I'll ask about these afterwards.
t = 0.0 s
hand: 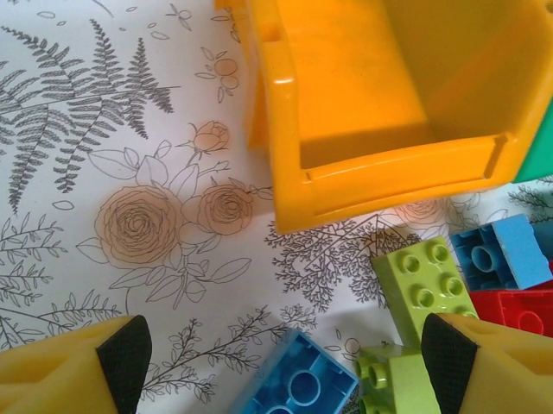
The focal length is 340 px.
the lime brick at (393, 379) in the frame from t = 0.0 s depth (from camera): 5.0 in
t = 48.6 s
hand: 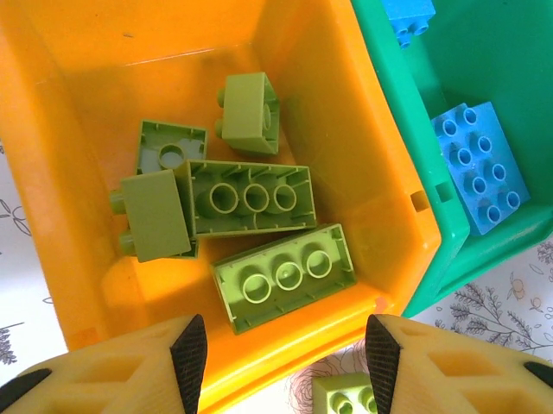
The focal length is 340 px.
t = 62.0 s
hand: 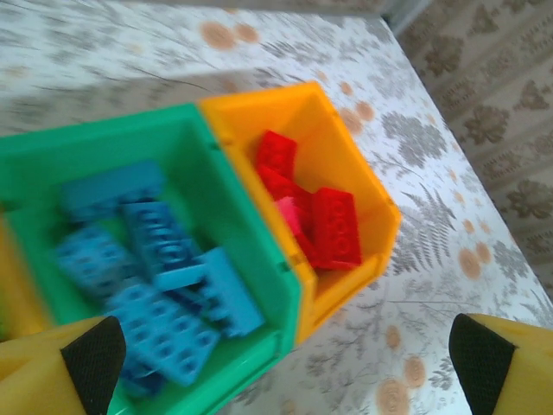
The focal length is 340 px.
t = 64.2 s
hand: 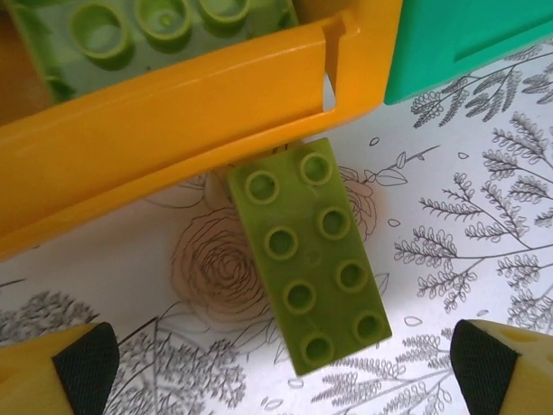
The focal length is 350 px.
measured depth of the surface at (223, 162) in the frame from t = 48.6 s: 5.6 in
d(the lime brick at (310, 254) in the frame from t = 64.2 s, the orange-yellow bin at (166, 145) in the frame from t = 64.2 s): 1.9 in
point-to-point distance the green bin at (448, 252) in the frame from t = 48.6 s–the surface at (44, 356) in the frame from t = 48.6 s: 7.0 in
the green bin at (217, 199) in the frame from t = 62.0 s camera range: 8.9 in
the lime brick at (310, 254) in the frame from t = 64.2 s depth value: 4.0 in
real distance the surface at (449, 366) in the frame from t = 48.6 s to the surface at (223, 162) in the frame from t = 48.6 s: 4.2 in
